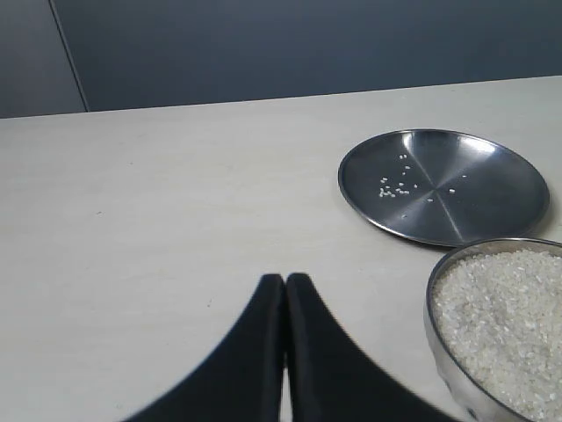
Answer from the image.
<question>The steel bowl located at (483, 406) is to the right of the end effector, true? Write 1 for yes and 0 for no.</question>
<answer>1</answer>
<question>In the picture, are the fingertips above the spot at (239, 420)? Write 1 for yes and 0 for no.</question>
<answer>1</answer>
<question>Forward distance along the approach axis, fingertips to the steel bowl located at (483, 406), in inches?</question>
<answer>2.4 inches</answer>
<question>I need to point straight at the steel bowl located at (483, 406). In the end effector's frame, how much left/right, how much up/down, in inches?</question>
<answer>3.8 inches right and 4.0 inches down</answer>
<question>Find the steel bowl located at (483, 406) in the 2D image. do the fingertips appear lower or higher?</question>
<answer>higher</answer>
